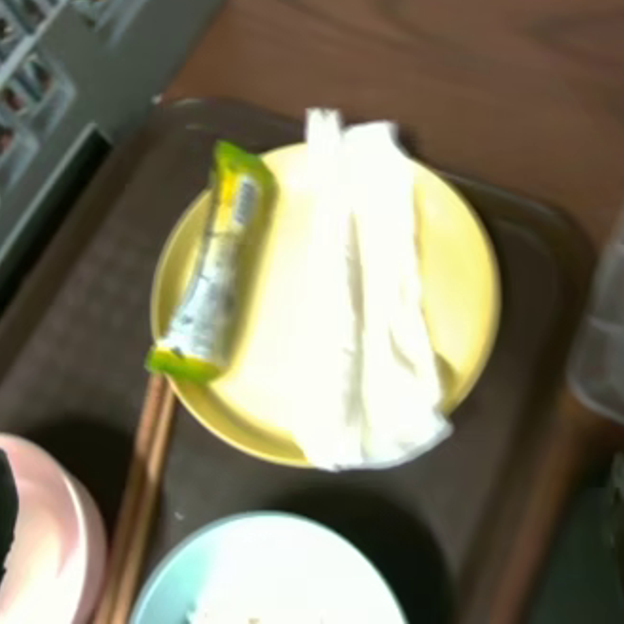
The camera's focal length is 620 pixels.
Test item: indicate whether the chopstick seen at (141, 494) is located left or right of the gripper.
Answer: Left
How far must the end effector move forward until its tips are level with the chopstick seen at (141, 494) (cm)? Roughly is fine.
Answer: 17 cm
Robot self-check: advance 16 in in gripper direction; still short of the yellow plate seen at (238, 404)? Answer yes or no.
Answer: No
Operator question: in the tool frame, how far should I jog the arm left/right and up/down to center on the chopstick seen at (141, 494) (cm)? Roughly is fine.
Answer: 9 cm to the left, 17 cm down
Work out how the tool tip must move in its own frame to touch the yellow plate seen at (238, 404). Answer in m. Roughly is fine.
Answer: 0.04 m to the left, 0.13 m down, 0.20 m forward
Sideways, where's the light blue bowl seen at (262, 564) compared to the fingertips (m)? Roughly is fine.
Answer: 0.02 m to the left
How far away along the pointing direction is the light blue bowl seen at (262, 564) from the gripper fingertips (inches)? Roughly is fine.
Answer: 5 in
